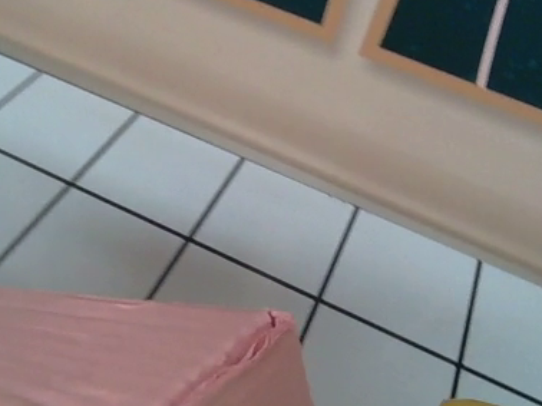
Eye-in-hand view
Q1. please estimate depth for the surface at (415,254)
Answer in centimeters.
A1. It's 43.7 cm away.

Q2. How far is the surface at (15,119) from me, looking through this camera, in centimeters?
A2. It's roughly 44.4 cm from the lens.

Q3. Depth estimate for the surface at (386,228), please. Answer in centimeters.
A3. Maybe 44.7 cm.

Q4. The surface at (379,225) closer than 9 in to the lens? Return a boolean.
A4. false

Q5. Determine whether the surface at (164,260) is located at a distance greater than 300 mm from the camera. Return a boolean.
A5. true

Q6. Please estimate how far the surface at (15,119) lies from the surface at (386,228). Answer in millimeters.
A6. Best guess: 309 mm.

